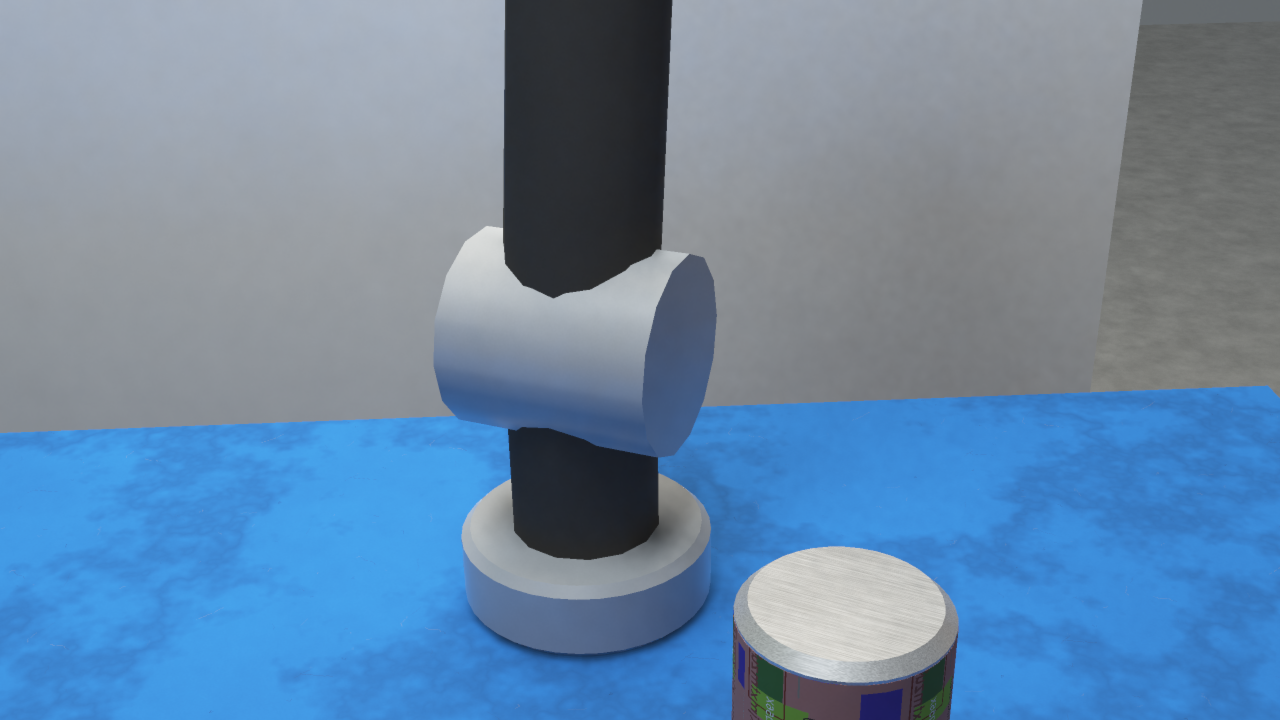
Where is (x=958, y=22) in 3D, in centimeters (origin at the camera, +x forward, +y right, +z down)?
(100.5, 22.0, -23.3)

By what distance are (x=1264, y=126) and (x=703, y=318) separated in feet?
12.580

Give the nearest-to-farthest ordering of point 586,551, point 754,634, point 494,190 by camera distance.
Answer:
1. point 754,634
2. point 586,551
3. point 494,190

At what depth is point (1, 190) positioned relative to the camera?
102.2cm

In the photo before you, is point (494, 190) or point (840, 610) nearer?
point (840, 610)

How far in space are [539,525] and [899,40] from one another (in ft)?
1.782

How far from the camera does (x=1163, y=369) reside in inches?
104.63

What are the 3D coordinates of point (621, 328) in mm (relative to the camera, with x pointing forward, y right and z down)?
(548, -7, -12)

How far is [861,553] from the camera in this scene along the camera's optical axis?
1.482 ft

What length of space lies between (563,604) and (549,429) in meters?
0.072

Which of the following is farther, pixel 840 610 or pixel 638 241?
pixel 638 241

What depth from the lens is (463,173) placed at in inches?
40.70

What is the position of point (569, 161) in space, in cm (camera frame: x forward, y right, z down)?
(54.3, -2.6, -7.4)

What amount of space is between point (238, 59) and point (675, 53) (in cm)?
29.8

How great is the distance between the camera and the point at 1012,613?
0.627 metres

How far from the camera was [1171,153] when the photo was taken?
149.12 inches

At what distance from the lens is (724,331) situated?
1098mm

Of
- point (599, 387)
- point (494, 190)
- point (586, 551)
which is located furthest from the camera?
point (494, 190)

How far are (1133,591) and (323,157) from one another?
633 mm

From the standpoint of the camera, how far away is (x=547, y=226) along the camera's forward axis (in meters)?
0.553

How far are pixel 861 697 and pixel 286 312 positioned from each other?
2.475 ft

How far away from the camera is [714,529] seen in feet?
2.266
